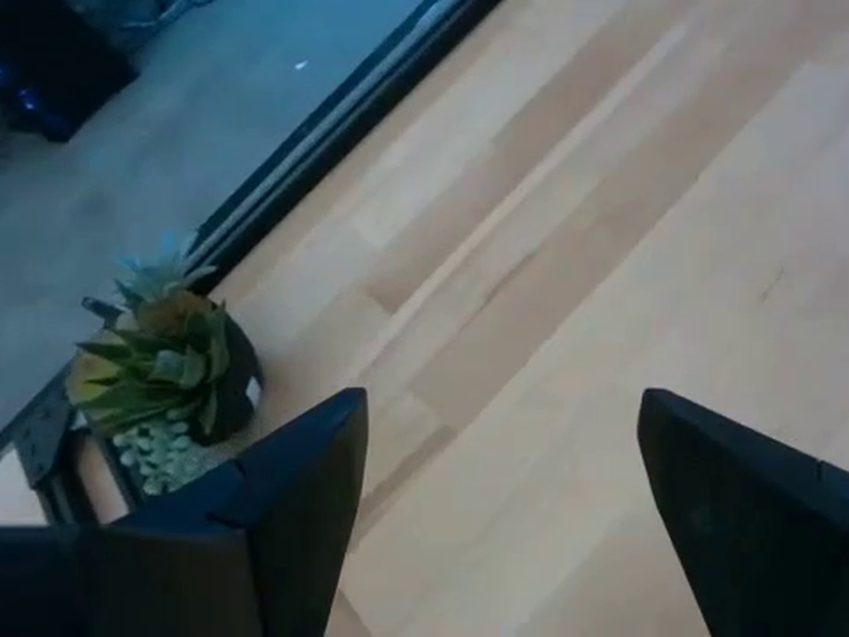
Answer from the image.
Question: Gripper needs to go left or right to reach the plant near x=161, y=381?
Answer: left

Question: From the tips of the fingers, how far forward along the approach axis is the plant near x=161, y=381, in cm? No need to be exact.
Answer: 18

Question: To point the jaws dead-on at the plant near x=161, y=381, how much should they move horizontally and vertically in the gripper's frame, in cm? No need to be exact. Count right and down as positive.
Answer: [-17, 8]

